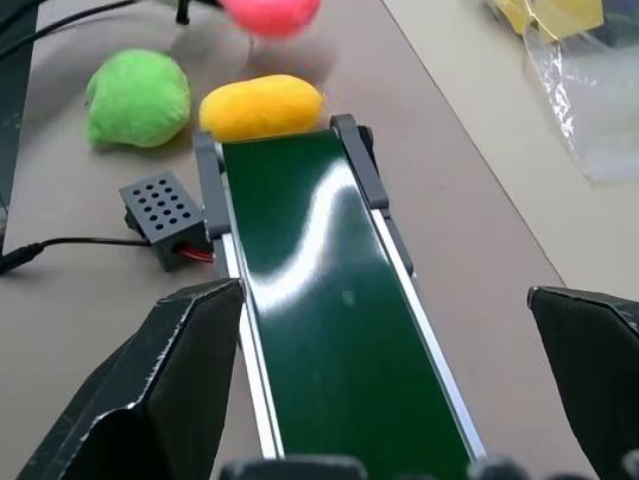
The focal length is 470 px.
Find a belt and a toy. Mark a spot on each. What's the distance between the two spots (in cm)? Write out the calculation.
Belt: at (326, 295), depth ≈ 24.5 cm
Toy: at (269, 7), depth ≈ 36.9 cm
Offset across the image ≈ 22.7 cm
Depth offset = 36.9 - 24.5 = 12.4 cm
Distance = sqrt(offset across the image^2 + depth offset^2) = sqrt(22.7^2 + 12.4^2) = 25.9 cm
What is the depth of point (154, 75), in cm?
35.9
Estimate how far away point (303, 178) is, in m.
0.297
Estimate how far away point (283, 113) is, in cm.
36.9
